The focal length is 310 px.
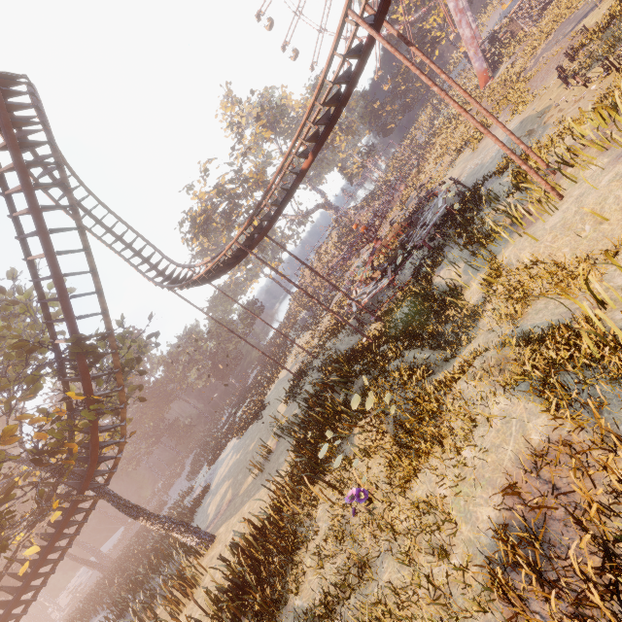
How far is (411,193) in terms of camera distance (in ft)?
125

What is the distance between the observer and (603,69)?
49.1 feet

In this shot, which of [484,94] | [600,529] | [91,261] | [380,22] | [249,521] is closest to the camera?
[600,529]

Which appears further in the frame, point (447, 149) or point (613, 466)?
point (447, 149)

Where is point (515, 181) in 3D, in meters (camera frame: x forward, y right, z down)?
(13.85, 9.11, -5.78)

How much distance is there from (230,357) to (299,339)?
102 ft

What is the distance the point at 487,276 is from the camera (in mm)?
10766

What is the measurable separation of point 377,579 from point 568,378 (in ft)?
17.4

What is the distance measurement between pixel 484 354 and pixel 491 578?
4.90 metres

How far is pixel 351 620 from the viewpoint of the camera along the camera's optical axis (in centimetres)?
591

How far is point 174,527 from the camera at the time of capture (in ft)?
53.2

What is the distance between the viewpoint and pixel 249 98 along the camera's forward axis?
188ft

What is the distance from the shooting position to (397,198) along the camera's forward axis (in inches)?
1966

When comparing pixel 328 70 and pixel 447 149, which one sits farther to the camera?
pixel 447 149

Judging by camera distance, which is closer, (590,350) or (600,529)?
(600,529)

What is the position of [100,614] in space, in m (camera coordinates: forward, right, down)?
(28.34, -19.18, 27.68)

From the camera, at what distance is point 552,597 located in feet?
11.0

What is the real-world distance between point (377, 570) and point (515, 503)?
11.2ft

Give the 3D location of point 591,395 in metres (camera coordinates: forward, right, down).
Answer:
(4.94, 4.45, 1.34)

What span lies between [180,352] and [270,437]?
166 ft

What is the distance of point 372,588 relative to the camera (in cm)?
612

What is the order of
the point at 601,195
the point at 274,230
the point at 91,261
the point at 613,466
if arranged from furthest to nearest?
the point at 274,230 → the point at 91,261 → the point at 601,195 → the point at 613,466

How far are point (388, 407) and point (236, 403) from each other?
4540cm
